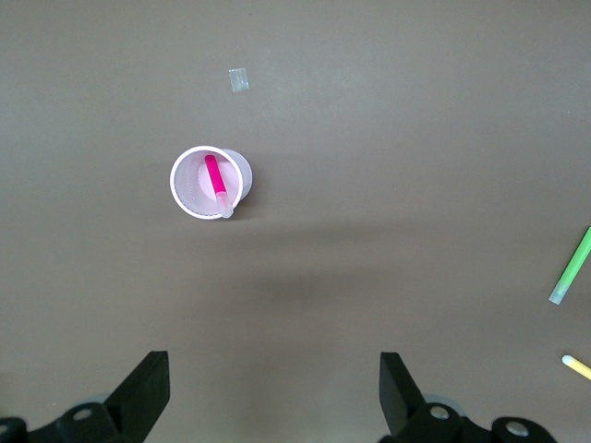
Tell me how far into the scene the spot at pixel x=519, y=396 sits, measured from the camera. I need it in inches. around 23.6 in
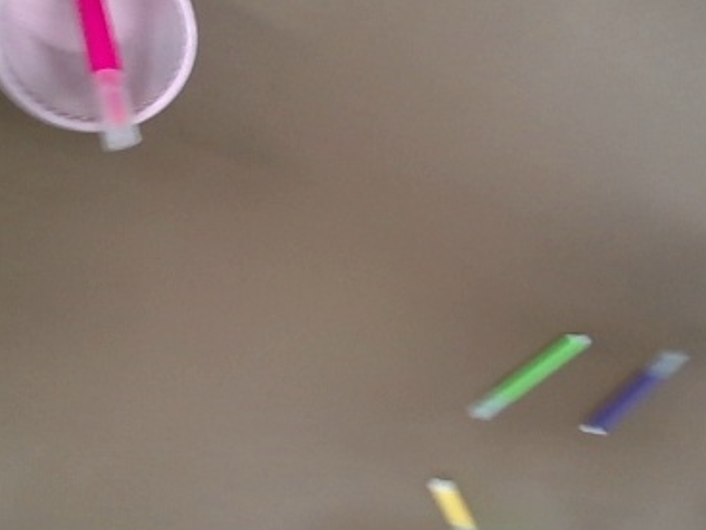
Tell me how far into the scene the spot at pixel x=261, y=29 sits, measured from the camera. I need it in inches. around 18.0 in
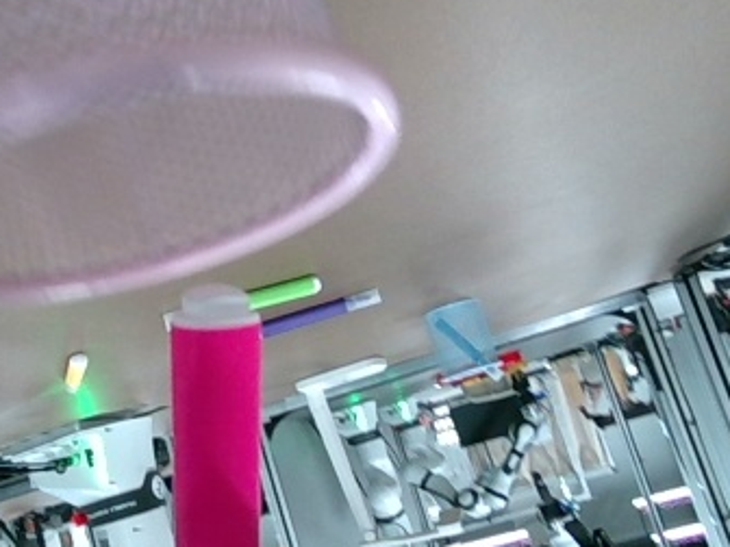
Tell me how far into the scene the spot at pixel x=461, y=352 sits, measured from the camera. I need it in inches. around 51.3 in
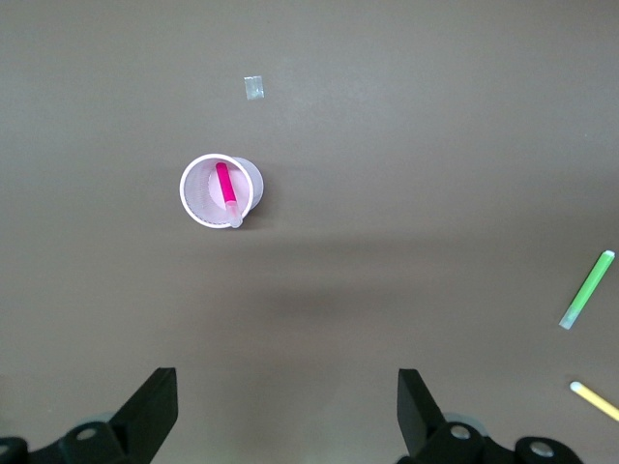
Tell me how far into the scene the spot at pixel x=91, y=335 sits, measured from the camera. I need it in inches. around 23.9 in
